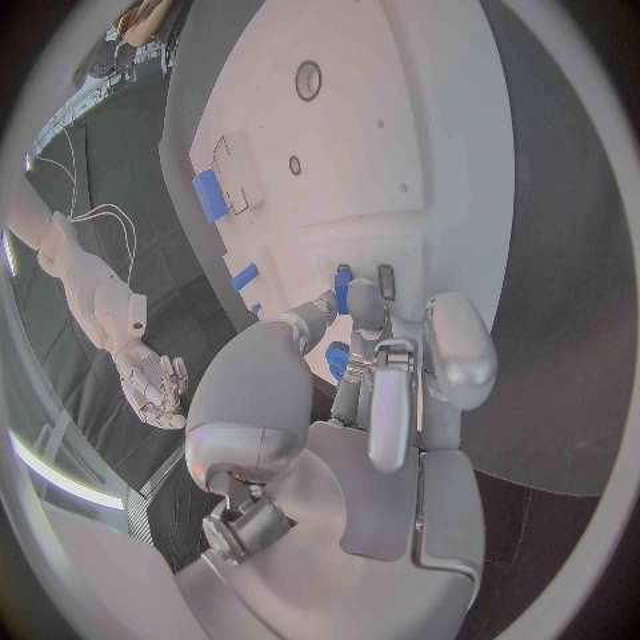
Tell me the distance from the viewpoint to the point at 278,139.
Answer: 4.5 in.
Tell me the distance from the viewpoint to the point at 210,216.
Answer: 8.4 in.
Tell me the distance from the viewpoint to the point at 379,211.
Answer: 3.9 in.
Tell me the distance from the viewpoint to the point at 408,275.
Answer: 4.3 in.
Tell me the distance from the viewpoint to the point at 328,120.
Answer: 3.3 in.
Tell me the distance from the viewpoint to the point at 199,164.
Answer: 8.5 in.
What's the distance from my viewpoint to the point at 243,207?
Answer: 6.5 in.
